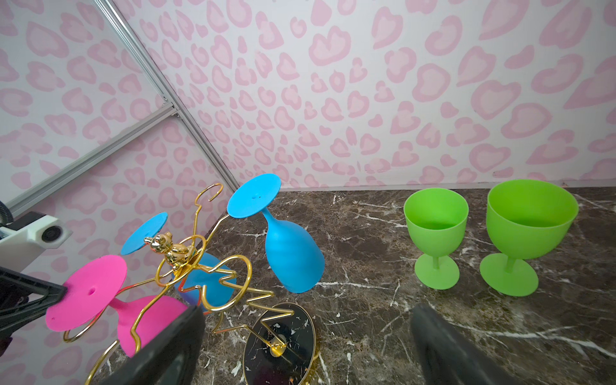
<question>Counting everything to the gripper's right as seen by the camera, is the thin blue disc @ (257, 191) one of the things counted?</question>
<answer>no</answer>
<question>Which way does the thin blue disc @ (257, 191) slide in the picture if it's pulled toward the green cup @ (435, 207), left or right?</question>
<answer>right</answer>
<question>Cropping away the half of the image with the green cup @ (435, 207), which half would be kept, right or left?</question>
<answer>left</answer>
